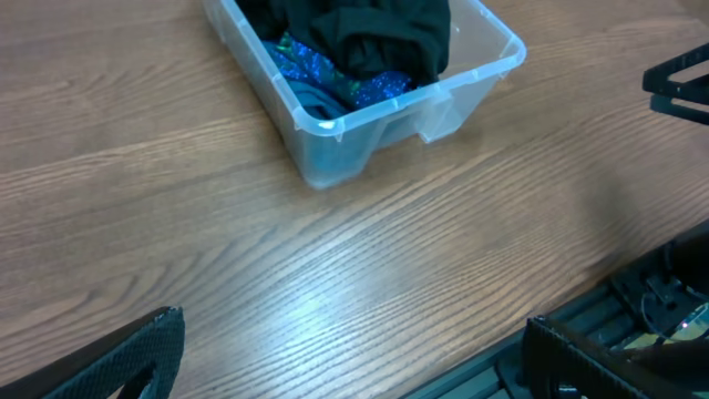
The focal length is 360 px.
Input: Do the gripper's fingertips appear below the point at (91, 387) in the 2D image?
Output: No.
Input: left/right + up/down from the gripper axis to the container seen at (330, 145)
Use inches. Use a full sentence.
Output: To line the gripper up with the container seen at (330, 145) in its own frame, it should move 0.9 inches left and 1.2 inches down.
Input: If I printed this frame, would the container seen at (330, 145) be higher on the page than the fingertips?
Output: Yes.
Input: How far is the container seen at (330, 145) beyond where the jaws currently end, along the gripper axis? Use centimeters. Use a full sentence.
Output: Depth-wise, along the approach, the container seen at (330, 145) lies in front of the fingers by 25.8 centimeters.
